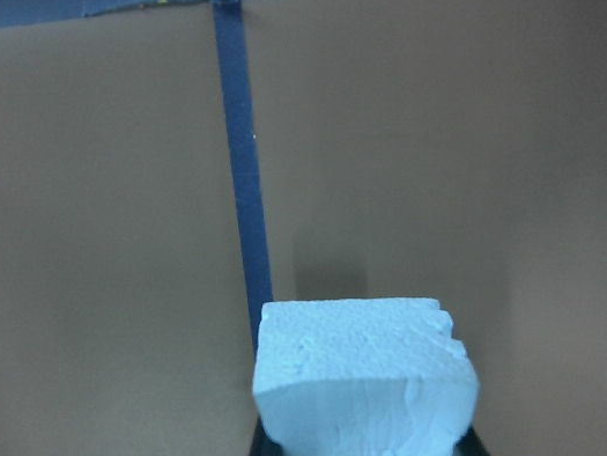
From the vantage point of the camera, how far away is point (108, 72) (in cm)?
19.4

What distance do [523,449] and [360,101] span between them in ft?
0.492

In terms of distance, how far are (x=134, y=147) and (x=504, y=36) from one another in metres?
0.135

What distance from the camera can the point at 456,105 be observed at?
187 mm

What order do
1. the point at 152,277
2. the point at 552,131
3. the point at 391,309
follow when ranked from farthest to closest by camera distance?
the point at 152,277 > the point at 552,131 > the point at 391,309

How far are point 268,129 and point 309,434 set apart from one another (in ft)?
0.354

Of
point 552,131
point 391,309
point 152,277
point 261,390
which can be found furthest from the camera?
point 152,277

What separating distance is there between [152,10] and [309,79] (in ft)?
0.193

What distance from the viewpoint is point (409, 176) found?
7.59 inches

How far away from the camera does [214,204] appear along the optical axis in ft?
0.655

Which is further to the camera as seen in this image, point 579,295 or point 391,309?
point 579,295

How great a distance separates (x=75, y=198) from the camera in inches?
8.00

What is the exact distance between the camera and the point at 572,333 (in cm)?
19.9

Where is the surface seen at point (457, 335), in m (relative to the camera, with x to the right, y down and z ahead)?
(0.059, 0.041, 0.202)

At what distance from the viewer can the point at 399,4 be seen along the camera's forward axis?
0.183m

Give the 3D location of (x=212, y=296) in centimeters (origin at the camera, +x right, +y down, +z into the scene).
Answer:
(-3.5, 2.6, 20.6)

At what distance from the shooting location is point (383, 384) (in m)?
0.127

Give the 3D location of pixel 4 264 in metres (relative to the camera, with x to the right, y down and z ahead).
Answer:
(-0.115, 0.014, 0.210)

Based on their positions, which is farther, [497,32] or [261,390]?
[497,32]

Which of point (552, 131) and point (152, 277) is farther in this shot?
point (152, 277)

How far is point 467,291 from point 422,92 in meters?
0.074

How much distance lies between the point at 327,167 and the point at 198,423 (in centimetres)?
11.5

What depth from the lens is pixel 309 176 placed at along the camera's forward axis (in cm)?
19.5
